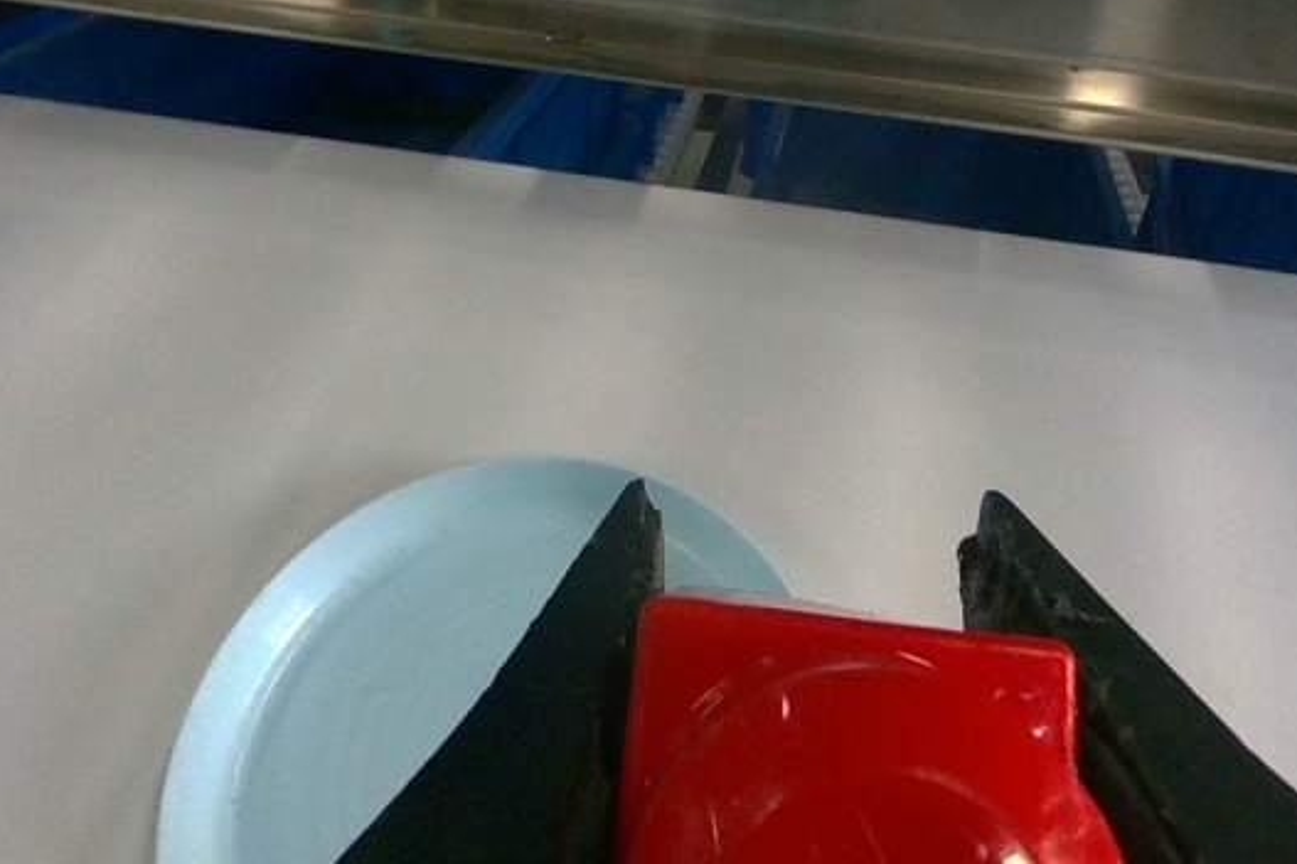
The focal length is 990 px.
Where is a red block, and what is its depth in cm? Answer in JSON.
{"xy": [852, 742], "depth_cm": 6.4}
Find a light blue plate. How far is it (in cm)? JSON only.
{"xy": [333, 665], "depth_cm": 29.9}
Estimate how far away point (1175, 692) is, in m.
0.07
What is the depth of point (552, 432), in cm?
37.2
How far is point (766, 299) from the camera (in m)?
0.43
